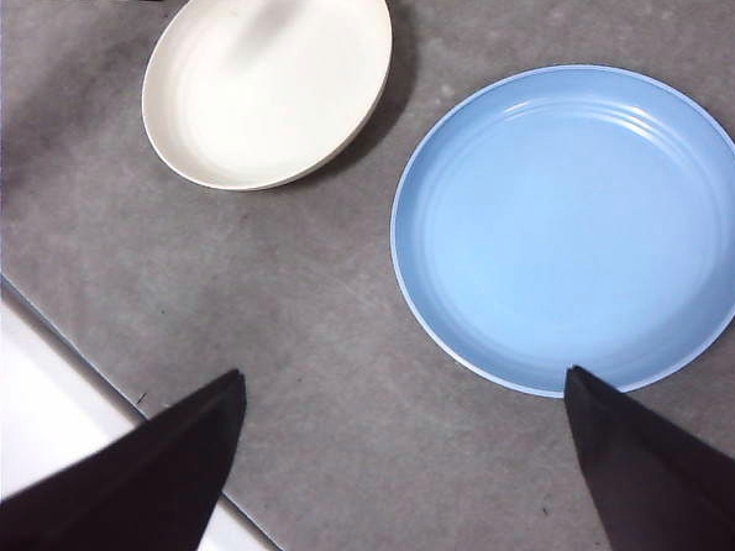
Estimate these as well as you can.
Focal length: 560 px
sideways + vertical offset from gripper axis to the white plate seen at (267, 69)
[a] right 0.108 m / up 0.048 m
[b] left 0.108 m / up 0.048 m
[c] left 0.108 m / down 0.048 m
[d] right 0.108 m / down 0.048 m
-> b
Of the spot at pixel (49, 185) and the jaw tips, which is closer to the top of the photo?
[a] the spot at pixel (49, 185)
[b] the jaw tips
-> a
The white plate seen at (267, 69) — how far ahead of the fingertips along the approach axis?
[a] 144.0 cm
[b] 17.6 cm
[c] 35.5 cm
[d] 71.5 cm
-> c
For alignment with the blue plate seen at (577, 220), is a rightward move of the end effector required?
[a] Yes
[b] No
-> a
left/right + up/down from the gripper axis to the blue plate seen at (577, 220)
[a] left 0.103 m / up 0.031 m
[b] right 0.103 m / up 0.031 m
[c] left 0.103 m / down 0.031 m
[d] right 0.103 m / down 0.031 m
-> d
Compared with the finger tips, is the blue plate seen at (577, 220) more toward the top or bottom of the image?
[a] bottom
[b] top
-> b
